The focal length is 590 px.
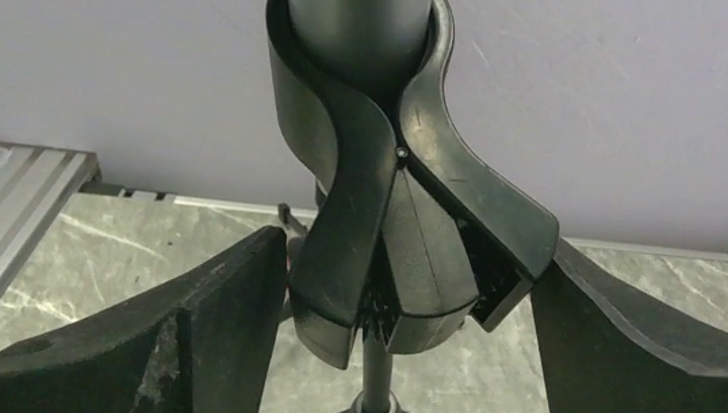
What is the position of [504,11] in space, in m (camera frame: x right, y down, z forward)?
(0.113, -0.157, 0.454)

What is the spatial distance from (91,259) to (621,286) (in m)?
0.490

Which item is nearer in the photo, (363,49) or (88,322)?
(88,322)

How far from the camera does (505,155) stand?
0.552 meters

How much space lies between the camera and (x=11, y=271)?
1.636 feet

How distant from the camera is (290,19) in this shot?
0.427 ft

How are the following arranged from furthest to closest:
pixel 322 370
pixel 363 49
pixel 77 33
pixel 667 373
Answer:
1. pixel 77 33
2. pixel 322 370
3. pixel 363 49
4. pixel 667 373

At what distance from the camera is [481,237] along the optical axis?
0.115 metres

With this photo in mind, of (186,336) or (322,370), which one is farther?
(322,370)

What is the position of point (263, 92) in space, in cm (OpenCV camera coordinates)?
(-8.8, -10.2, 52.8)

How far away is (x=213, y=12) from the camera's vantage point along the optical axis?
1.574 ft

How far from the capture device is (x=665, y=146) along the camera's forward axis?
0.534 meters

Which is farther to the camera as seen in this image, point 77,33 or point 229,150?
point 229,150

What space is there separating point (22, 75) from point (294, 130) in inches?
19.52

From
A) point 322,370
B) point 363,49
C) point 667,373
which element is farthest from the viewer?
point 322,370

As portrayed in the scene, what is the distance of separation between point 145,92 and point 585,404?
518mm

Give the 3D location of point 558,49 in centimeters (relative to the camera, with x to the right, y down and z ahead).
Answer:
(16.4, -13.2, 47.3)

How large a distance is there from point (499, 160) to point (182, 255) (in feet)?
0.981

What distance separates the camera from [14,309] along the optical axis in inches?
18.52

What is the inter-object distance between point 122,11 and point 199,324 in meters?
0.456

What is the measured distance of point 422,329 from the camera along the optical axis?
0.368 feet

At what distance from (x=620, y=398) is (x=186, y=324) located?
0.210ft

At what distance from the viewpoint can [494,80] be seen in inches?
19.62
